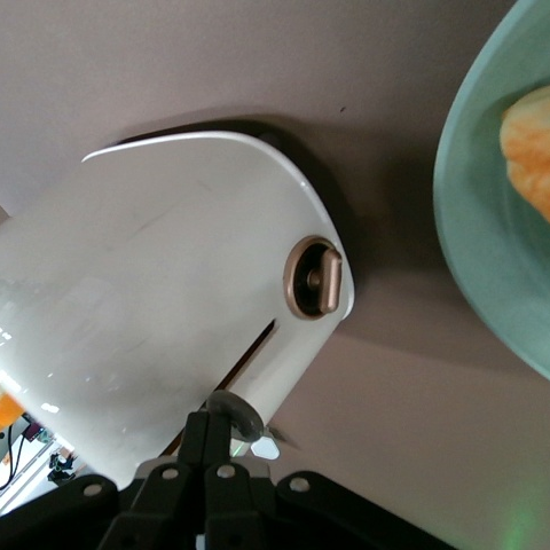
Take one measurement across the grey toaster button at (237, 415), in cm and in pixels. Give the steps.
Actual span ≈ 2.2 cm
Edge pixels: (213, 394), (260, 436)
Apparent span = √((260 − 213)² + (436 − 394)²) = 63 px
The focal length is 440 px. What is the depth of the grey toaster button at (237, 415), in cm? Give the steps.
Distance from the camera = focal length × actual span ÷ apparent span = 440 × 2.2 ÷ 63 = 15.4 cm
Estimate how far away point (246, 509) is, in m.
0.092
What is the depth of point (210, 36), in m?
0.204
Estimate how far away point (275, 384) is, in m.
0.206
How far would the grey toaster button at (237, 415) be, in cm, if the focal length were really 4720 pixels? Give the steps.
Distance from the camera = focal length × actual span ÷ apparent span = 4720 × 2.2 ÷ 63 = 164.8 cm
